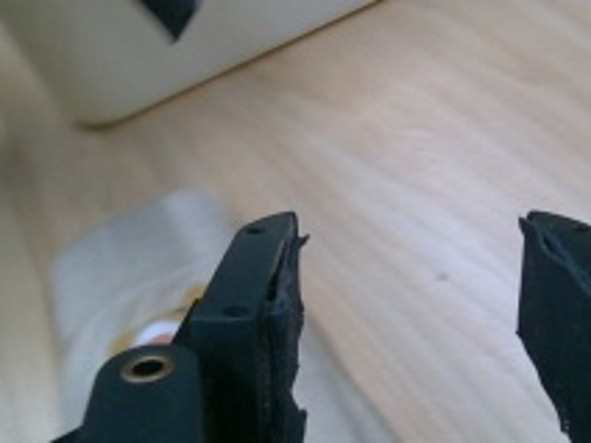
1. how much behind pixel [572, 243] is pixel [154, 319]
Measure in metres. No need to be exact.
Approximately 0.17 metres.
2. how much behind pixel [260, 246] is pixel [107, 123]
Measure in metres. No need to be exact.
Approximately 0.27 metres.
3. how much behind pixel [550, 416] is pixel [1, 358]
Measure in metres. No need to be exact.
Approximately 0.06 metres.
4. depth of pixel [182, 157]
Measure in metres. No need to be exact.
0.34 metres from the camera.
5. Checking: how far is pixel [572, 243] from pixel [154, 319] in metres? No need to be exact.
About 0.20 metres, straight-line.
